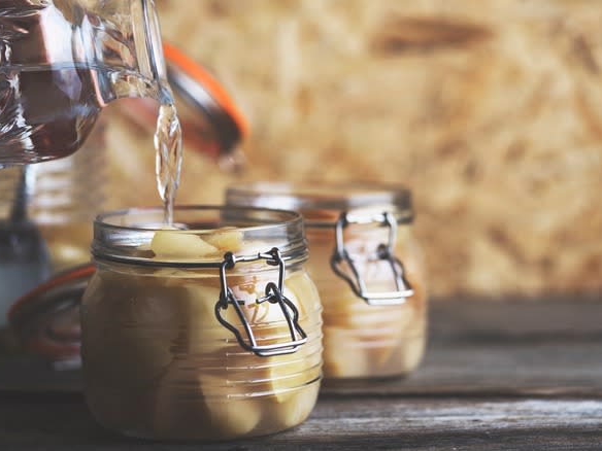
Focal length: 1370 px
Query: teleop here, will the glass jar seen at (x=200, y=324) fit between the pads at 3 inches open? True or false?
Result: false
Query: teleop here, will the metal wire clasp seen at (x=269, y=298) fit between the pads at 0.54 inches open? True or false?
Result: false
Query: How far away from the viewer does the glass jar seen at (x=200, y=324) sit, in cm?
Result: approximately 59.9 centimeters
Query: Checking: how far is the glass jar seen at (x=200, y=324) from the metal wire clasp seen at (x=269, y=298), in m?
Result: approximately 0.034 meters
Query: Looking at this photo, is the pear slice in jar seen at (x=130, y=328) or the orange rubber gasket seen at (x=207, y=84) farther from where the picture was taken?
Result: the orange rubber gasket
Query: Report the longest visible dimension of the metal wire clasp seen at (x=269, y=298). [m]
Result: approximately 0.051 meters
